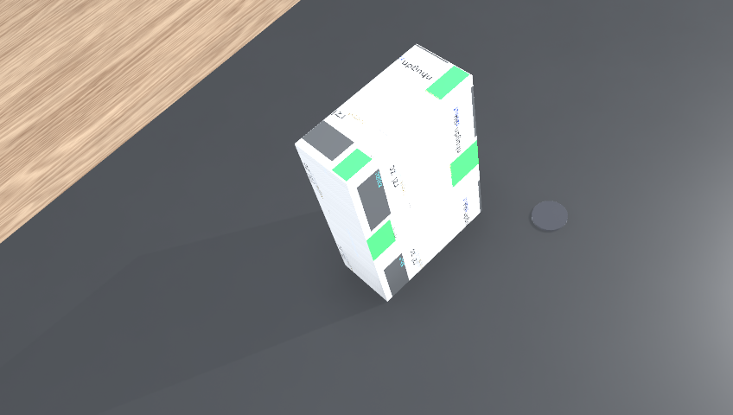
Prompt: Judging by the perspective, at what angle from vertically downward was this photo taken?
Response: 36°

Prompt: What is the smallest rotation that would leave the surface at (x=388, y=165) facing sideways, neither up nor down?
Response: 0°

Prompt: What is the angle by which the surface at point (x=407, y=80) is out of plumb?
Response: 90°

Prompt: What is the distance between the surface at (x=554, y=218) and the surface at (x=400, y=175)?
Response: 5 inches

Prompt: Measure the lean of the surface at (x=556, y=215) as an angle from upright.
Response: 90°

